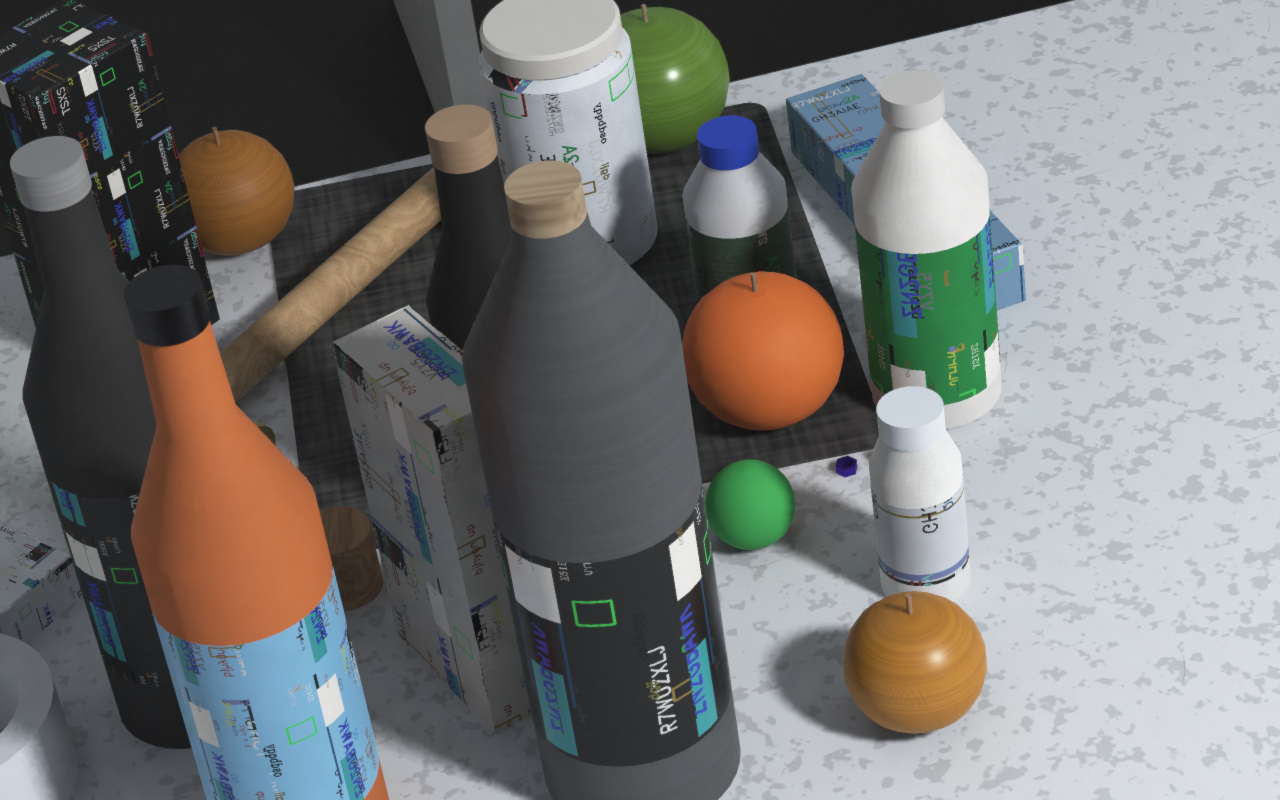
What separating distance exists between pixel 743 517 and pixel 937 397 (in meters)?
0.121

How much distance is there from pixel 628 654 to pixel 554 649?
0.104 ft

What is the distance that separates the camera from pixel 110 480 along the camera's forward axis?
135.6cm

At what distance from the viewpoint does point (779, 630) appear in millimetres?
1467

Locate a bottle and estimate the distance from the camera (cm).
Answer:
[240, 577], 125.6 cm

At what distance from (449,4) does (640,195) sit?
4.101 ft

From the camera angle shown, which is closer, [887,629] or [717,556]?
[887,629]

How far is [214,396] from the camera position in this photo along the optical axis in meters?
1.234

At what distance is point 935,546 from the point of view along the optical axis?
1.442 meters

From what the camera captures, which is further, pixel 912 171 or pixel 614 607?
pixel 912 171

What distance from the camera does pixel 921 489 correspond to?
4.664ft

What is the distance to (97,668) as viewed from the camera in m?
1.505

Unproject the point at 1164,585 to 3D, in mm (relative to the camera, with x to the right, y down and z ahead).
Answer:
(241, 85, 1459)

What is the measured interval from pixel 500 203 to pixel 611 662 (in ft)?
0.761

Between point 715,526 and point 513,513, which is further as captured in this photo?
point 715,526

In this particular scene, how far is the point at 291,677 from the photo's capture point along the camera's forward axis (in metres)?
1.294

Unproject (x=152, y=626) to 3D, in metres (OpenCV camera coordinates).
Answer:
(-0.216, 0.100, 1.407)

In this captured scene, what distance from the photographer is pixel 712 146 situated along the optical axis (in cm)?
158.1
